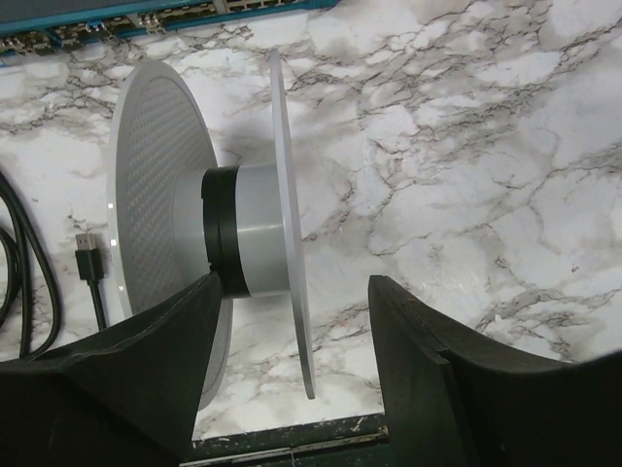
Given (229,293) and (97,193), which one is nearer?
(229,293)

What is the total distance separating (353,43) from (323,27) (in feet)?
0.095

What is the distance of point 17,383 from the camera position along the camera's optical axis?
49 mm

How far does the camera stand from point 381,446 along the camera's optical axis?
0.359 meters

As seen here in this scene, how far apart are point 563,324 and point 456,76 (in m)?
0.247

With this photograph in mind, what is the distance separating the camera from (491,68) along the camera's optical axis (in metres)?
0.330

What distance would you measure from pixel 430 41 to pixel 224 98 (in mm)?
185

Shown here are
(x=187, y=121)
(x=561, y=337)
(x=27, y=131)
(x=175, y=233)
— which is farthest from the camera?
(x=561, y=337)

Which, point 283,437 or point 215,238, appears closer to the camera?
point 215,238

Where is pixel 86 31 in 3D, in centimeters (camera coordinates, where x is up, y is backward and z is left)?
(16.5, -30.1, 18.2)

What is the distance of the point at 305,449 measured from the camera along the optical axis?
35.7 centimetres

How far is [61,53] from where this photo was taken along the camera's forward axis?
0.321 m

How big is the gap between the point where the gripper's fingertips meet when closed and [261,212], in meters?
0.056

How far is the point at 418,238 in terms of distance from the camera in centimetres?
34.1

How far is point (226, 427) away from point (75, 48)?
1.169ft

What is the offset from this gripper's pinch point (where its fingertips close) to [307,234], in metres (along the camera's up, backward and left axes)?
(0.022, -0.189, -0.001)

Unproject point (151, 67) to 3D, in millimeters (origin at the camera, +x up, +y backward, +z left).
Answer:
(82, -181, 78)

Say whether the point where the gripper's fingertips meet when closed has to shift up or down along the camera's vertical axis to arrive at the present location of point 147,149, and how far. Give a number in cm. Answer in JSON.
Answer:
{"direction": "up", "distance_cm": 5.8}

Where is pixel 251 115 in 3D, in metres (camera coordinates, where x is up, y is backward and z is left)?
(0.106, -0.329, 0.054)

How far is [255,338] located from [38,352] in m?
0.193

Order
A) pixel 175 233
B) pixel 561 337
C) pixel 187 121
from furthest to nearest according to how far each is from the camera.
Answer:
pixel 561 337 > pixel 187 121 > pixel 175 233

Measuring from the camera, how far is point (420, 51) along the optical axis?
328mm

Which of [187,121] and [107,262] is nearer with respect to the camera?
[187,121]

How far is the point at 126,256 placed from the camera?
141 millimetres

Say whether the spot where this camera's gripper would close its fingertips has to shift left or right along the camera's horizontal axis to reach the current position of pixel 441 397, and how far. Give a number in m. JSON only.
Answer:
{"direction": "right", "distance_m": 0.031}

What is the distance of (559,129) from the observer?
33.6cm

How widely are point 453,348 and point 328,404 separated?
30.4 centimetres
